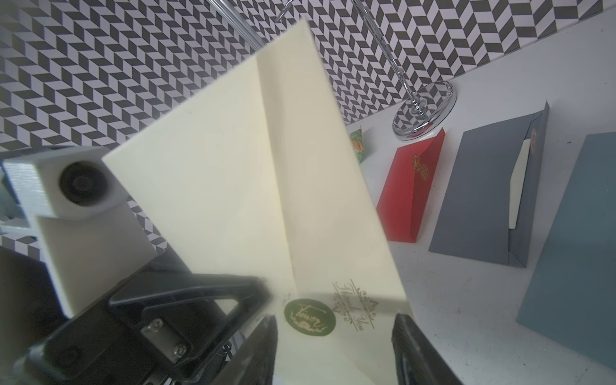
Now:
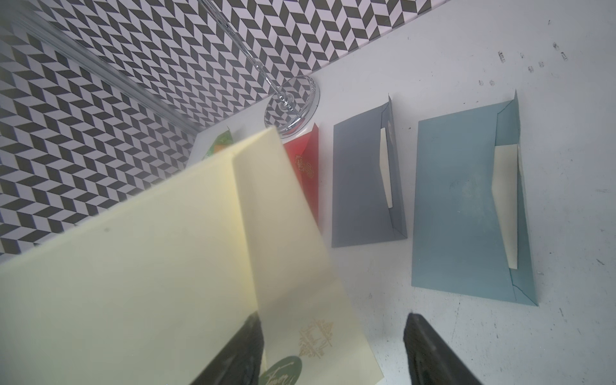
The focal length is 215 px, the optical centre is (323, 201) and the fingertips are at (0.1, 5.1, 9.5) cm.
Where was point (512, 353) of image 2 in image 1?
out of view
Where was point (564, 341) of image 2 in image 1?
out of view
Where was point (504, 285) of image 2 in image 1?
out of view
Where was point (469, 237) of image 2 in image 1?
out of view
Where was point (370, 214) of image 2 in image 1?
[483, 230]
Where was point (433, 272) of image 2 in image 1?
[552, 317]
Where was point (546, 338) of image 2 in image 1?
out of view
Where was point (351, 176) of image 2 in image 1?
[470, 186]
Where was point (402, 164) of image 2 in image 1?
[544, 183]
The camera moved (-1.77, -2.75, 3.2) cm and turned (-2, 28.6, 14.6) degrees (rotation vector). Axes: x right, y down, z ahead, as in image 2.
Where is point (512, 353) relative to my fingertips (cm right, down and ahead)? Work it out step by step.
Match in image 1: out of view, so can't triangulate
Depth ≈ 19.0 cm
Right of the camera ≈ 16.8 cm
Down from the camera ≈ 12.7 cm
Offset = (right, down, depth) - fingertips = (16.8, 12.7, 19.0) - (0.1, 5.1, 9.5) = (16.7, 7.6, 9.5) cm
Between the fingers? no
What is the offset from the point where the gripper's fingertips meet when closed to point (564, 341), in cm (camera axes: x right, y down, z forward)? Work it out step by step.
Match in image 1: out of view, so can't triangulate
Depth ≈ 17.7 cm
Right of the camera ≈ 20.0 cm
Down from the camera ≈ 10.9 cm
Offset = (right, down, depth) - fingertips = (20.0, 10.9, 17.7) - (0.1, 5.1, 9.5) = (19.9, 5.8, 8.2) cm
Between the fingers? no
